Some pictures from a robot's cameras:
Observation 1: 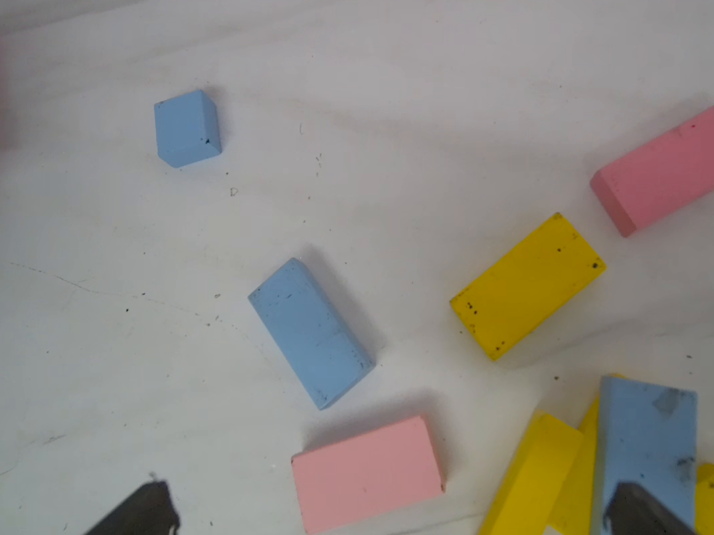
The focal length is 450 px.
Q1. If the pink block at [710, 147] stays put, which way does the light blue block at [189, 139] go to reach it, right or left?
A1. right

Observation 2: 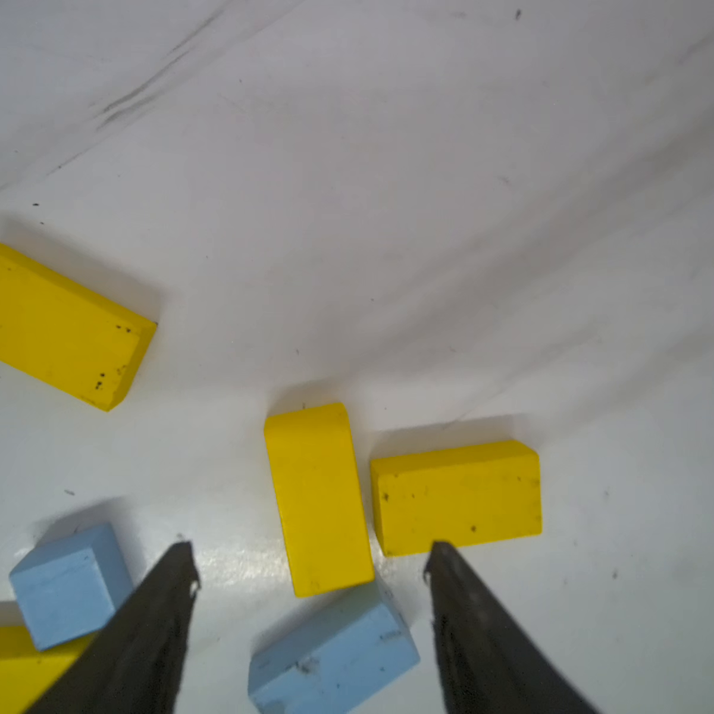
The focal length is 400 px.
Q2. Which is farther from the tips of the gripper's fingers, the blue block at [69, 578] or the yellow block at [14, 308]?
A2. the yellow block

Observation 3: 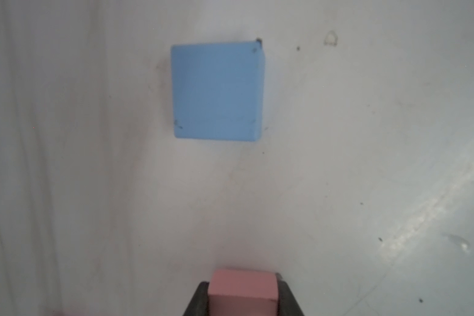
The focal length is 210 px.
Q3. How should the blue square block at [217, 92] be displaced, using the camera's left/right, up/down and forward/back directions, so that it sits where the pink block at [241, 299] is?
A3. 0.8 cm to the right, 7.1 cm down and 1.3 cm forward

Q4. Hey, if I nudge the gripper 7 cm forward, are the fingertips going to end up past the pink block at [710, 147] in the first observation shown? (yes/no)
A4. no

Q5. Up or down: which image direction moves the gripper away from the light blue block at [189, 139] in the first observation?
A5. down

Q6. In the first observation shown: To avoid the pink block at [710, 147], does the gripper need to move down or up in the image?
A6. down

